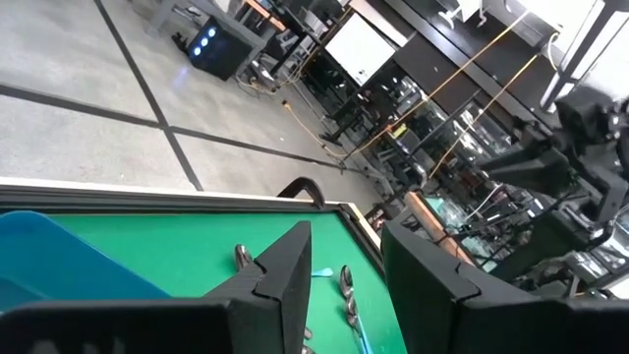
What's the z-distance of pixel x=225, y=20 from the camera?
2956 mm

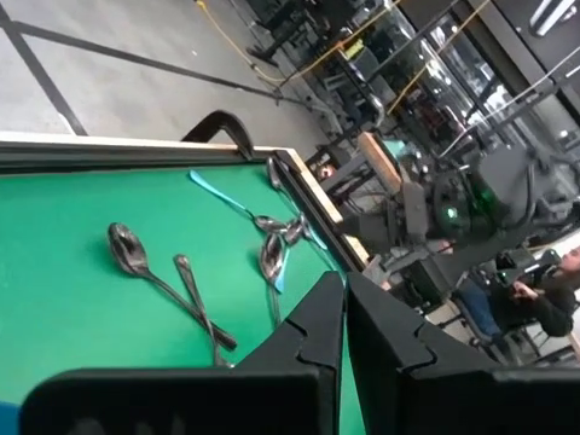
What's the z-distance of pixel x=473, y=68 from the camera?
4130 mm

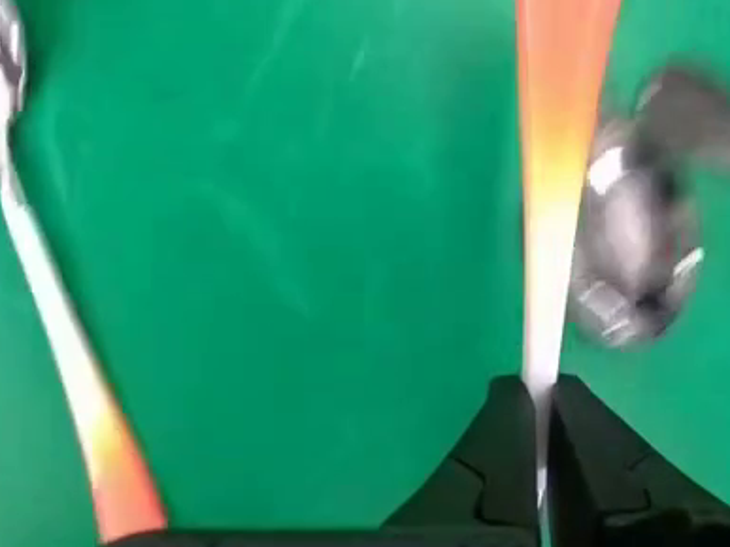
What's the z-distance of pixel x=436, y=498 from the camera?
63 mm

